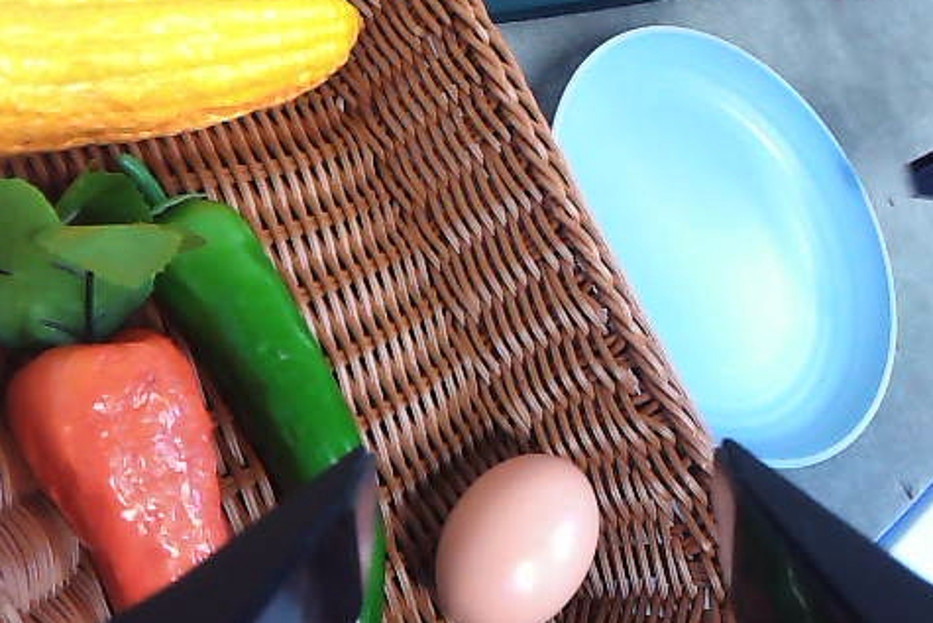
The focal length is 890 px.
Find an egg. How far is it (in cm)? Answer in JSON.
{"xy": [515, 543], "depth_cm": 26.0}
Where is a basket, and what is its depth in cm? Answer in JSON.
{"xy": [495, 116], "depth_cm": 29.5}
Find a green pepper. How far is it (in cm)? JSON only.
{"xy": [260, 340], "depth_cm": 24.0}
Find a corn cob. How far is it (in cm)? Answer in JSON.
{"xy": [120, 56], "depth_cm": 22.9}
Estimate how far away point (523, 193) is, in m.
0.296
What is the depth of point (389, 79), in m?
0.311
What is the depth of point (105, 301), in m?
0.210
